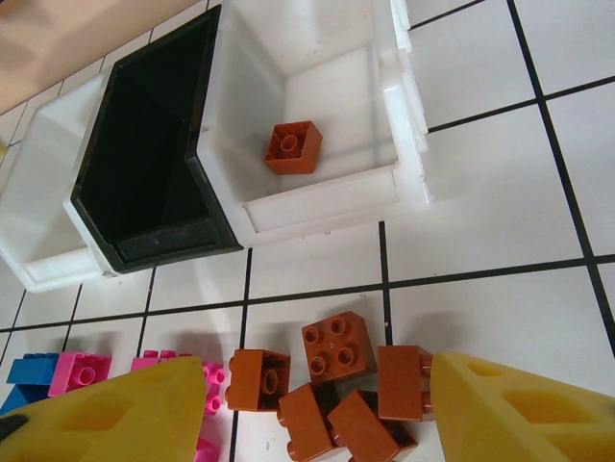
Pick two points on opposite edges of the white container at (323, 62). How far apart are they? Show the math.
Actual span ≈ 12.6 cm
Opposite edges: (202, 124), (421, 115)
Span in pixels = √((421 − 202)² + (124 − 115)²) = 219 px
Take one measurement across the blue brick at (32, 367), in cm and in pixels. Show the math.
Actual span ≈ 2.4 cm
Opposite edges: (32, 354), (32, 384)
Span in pixels = 384 − 354 = 30 px
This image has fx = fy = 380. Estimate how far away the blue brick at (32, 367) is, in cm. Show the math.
Depth = focal length × actual span ÷ span in pixels = 380 × 2.4 ÷ 30 = 30.4 cm
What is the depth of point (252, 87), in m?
0.270
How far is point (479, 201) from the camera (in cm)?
21.2
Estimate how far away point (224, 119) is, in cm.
23.2
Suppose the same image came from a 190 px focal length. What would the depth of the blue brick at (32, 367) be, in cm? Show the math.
Depth = focal length × actual span ÷ span in pixels = 190 × 2.4 ÷ 30 = 15.2 cm
